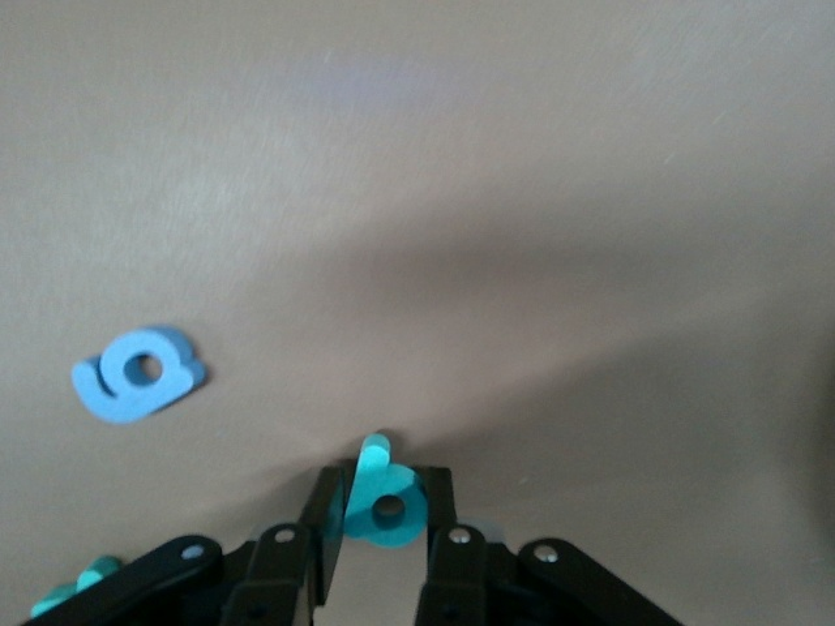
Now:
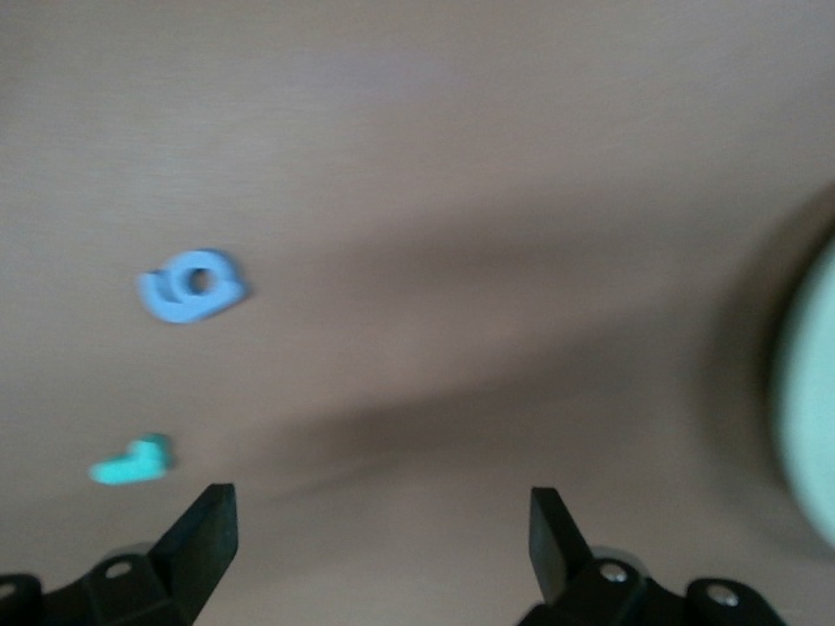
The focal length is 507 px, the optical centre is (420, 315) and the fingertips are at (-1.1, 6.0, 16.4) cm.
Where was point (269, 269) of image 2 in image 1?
[232, 345]
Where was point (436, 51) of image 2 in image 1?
[432, 55]
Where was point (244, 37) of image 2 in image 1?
[186, 56]
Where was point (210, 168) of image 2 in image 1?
[152, 226]
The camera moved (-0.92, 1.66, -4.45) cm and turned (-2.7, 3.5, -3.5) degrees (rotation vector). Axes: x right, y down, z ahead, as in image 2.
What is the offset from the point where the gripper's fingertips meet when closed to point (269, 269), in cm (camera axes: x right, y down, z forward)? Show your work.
Same point in image 1: (232, 345)
Lens distortion: small
Corrected for the turn = (232, 345) rotated by (2.7, -3.5, 3.5) degrees = (195, 309)
Shift in x = 195 - 269 = -74 px
Pixels from centre = 195 - 420 = -225 px
Depth = (focal length * move right - pixels from centre * move ahead) / shift = (507 * (-0.92) - (-225) * (-4.45)) / (-74) = (-466.44 - 1001.25) / (-74) = -1467.69 / (-74) = 19.8 cm
Right of the camera = (x - centre x) * depth / focal length = (269 - 420) * 19.8 / 507 = -5.9 cm
Down from the camera = (y - centre y) * depth / focal length = (269 - 315) * 19.8 / 507 = -1.8 cm
Offset = (right, down, depth) - fingertips = (-5.9, -1.8, 19.8) - (-1.1, 6.0, 16.4) = (-4.8, -7.8, 3.4) cm
If I closed now, would that point be between the fingertips? no
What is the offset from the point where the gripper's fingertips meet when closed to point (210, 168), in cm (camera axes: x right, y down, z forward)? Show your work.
Same point in image 1: (152, 226)
Lens distortion: small
Corrected for the turn = (152, 226) rotated by (2.7, -3.5, 3.5) degrees = (115, 180)
Shift in x = 115 - 210 = -95 px
Pixels from centre = 115 - 420 = -305 px
Depth = (focal length * move right - pixels from centre * move ahead) / shift = (507 * (-0.92) - (-305) * (-4.45)) / (-95) = (-466.44 - 1357.25) / (-95) = -1823.69 / (-95) = 19.2 cm
Right of the camera = (x - centre x) * depth / focal length = (210 - 420) * 19.2 / 507 = -8.0 cm
Down from the camera = (y - centre y) * depth / focal length = (168 - 315) * 19.2 / 507 = -5.6 cm
Offset = (right, down, depth) - fingertips = (-8.0, -5.6, 19.2) - (-1.1, 6.0, 16.4) = (-6.9, -11.6, 2.8) cm
If I closed now, would that point be between the fingertips? no
